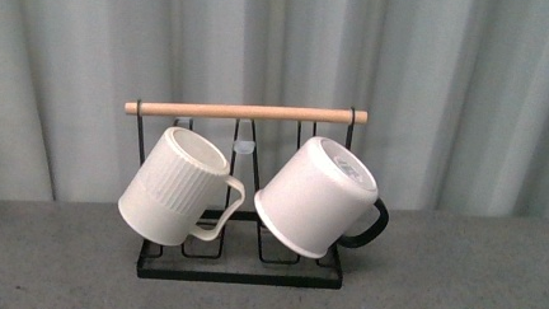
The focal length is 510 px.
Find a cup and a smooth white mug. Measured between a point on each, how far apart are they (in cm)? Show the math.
Cup: pixel (182, 176), depth: about 47.5 cm
Smooth white mug: pixel (323, 188), depth: about 45.8 cm
Difference in the image plane: about 12.9 cm
Depth difference = 47.5 - 45.8 = 1.7 cm
Distance = sqrt(difference in the image plane^2 + depth difference^2) = sqrt(12.9^2 + 1.7^2) = 13.0 cm
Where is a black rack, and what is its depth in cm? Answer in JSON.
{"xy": [256, 258], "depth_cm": 58.5}
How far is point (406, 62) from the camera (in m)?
0.62
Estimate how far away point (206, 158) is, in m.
0.50
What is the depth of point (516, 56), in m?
0.60
